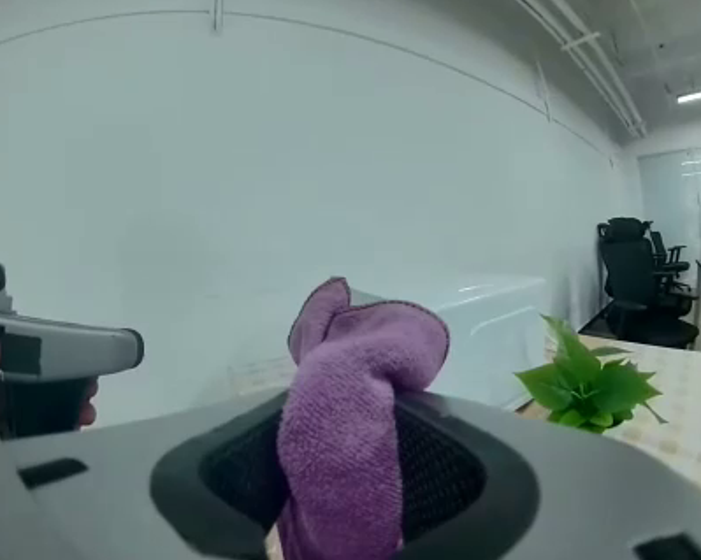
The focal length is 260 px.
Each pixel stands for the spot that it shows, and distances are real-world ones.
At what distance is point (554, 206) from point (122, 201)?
2.76 meters

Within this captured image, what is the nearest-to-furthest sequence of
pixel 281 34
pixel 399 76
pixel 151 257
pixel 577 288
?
pixel 151 257 < pixel 281 34 < pixel 399 76 < pixel 577 288

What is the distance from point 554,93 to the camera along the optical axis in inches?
74.07

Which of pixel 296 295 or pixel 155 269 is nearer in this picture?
pixel 155 269

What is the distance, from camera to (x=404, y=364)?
0.09m

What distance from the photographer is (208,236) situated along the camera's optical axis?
835 mm

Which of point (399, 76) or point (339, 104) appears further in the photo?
point (399, 76)

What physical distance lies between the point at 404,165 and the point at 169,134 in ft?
3.23

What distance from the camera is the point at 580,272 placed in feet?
7.19

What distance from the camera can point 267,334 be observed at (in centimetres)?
95.2

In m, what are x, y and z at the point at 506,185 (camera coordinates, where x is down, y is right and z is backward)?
(-0.610, 1.030, -1.533)

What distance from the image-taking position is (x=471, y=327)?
0.36m

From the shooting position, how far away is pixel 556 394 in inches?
11.10

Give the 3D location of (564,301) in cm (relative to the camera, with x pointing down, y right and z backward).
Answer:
(21.5, 192.6, -202.5)

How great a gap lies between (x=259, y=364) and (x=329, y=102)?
1049 mm

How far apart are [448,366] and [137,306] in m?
0.94

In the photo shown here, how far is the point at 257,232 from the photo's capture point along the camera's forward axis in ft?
2.98
